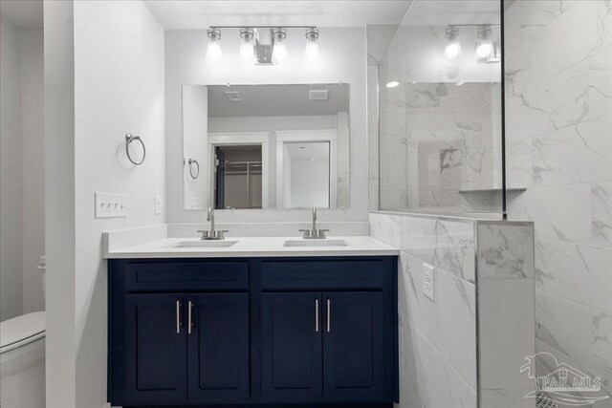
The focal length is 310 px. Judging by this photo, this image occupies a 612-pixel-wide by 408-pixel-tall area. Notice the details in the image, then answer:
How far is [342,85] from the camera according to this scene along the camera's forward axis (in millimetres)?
2180

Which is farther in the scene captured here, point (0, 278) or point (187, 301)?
point (0, 278)

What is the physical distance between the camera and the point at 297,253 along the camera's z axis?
1520mm

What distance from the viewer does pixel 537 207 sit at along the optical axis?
1.45 metres

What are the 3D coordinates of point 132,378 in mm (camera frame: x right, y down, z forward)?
(-854, 861, 1507)

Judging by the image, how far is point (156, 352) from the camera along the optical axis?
1514 mm

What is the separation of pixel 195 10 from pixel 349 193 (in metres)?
1.57

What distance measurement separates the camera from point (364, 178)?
7.18 feet

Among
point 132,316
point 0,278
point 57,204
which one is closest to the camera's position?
point 57,204

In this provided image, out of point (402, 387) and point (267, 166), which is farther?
point (267, 166)

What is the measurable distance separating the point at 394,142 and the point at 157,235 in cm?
158

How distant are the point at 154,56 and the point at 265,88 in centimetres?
74

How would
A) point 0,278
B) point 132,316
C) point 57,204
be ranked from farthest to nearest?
1. point 0,278
2. point 132,316
3. point 57,204

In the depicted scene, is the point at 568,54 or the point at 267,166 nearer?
the point at 568,54

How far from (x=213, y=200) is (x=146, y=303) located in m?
0.86

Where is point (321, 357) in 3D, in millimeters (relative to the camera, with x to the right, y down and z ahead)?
(78, 764, 1521)

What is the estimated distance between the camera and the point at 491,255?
833 millimetres

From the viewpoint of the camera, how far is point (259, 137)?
7.13 feet

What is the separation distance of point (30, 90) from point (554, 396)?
3.25 meters

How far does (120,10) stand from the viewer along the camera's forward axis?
5.33ft

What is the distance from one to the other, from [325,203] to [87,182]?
4.53 feet

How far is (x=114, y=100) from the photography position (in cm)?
155

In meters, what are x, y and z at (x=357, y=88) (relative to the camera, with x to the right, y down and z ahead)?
(0.36, -0.82, 2.18)
